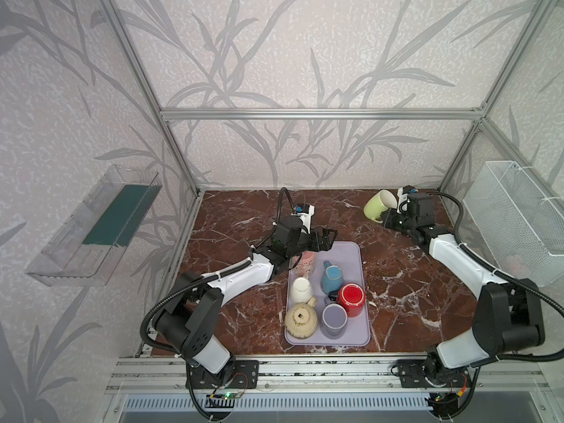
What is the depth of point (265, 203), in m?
1.194
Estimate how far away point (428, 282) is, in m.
0.941
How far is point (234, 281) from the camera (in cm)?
52.2
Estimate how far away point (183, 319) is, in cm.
46.2
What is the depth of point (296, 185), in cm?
126.8
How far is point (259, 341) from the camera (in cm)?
81.6
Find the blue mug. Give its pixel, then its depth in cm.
(332, 279), 83.6 cm
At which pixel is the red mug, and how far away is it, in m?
(351, 296), 0.825 m
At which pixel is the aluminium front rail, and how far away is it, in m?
(145, 374), 0.761 m
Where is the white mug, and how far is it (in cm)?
(301, 289), 81.5 cm
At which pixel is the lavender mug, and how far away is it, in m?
(335, 316), 0.779 m
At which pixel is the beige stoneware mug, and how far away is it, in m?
(301, 318), 0.771 m
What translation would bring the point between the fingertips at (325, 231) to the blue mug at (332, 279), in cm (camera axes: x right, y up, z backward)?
2.2, -15.2, 3.0
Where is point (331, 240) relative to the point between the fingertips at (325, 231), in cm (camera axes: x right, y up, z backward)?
1.4, -2.4, 6.8
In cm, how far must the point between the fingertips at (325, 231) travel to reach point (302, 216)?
12.4
